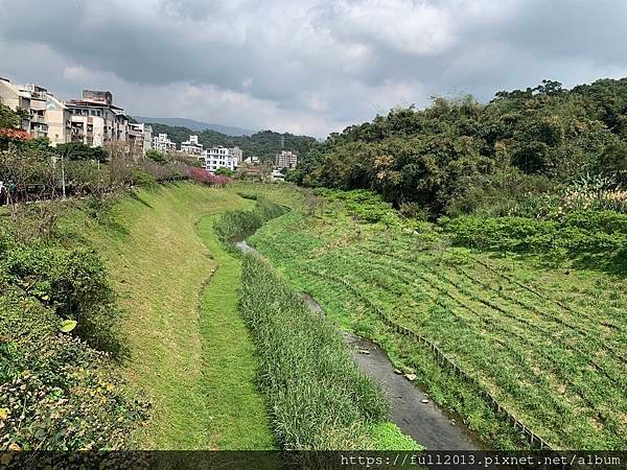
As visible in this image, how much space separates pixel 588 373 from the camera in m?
14.2

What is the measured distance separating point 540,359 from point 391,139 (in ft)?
176

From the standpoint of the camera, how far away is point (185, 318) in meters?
19.6

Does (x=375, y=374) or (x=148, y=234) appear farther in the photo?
(x=148, y=234)

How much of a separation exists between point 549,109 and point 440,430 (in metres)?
45.1

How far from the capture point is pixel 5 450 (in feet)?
18.3

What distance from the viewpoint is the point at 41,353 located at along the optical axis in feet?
28.6

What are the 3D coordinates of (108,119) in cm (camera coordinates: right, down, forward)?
(-3415, -1920, 7850)

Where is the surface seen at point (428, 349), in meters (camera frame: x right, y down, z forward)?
(4.44, 4.40, 18.14)

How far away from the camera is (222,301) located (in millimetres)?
22875

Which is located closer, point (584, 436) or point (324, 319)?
point (584, 436)

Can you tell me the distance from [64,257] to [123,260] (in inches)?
406

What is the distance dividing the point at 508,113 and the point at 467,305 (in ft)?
133

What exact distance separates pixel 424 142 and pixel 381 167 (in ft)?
25.6

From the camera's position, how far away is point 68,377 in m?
8.78

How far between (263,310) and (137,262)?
8086 millimetres

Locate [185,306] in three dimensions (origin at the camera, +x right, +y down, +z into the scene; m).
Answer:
(-5.70, 3.19, 21.02)

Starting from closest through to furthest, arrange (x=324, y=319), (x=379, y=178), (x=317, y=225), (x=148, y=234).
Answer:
1. (x=324, y=319)
2. (x=148, y=234)
3. (x=317, y=225)
4. (x=379, y=178)

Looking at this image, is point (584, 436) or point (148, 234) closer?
point (584, 436)

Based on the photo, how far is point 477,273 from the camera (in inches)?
952

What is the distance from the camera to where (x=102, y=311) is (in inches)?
535

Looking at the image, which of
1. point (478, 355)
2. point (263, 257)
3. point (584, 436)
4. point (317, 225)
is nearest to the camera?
point (584, 436)

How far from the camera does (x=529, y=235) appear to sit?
2669cm
